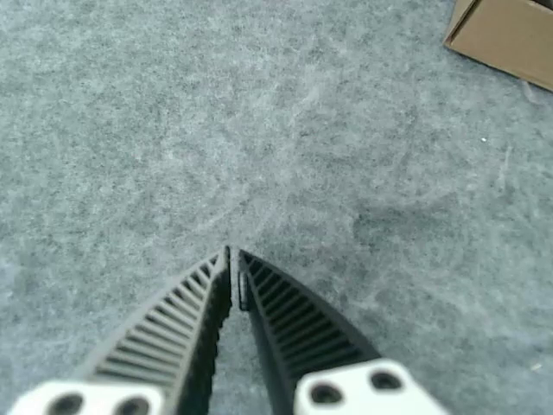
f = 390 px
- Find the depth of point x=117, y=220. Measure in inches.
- The camera is 7.6 inches from point x=117, y=220.
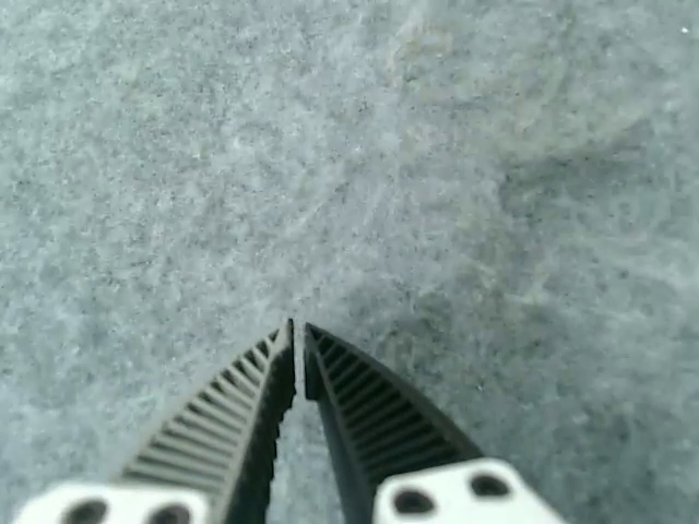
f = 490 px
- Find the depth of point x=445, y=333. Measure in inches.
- The camera is 6.7 inches from point x=445, y=333.
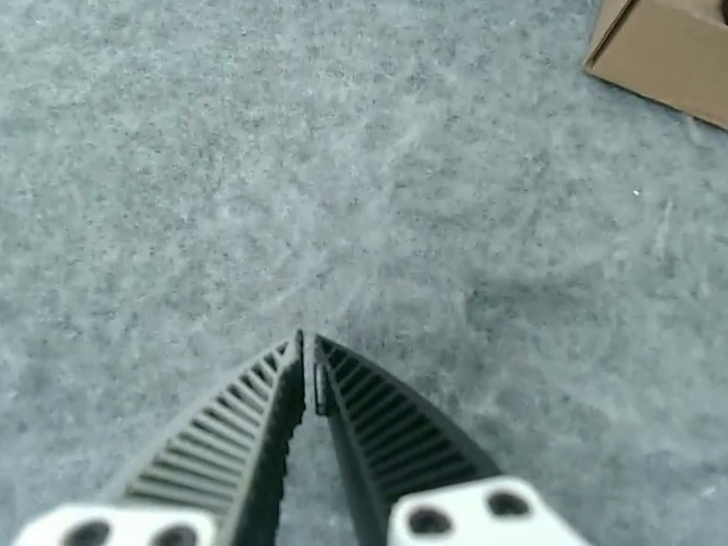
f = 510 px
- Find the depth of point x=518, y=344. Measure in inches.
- The camera is 6.9 inches from point x=518, y=344.
